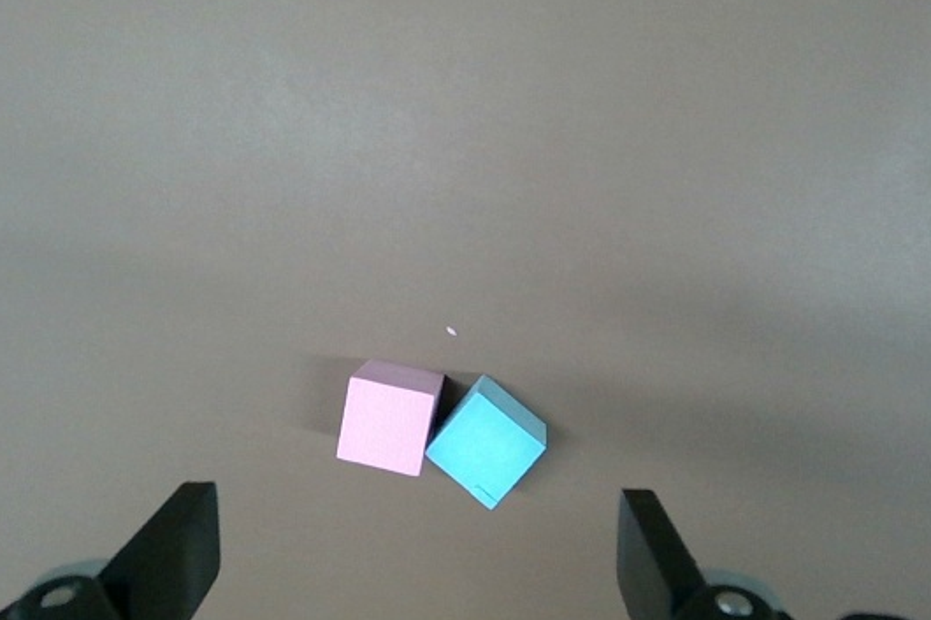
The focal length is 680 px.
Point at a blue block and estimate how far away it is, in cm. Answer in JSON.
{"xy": [485, 446], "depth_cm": 46.8}
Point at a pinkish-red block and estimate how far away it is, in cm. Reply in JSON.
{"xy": [392, 397], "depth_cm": 46.8}
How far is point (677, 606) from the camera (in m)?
0.112
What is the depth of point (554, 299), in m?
0.512
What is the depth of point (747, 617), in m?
0.101
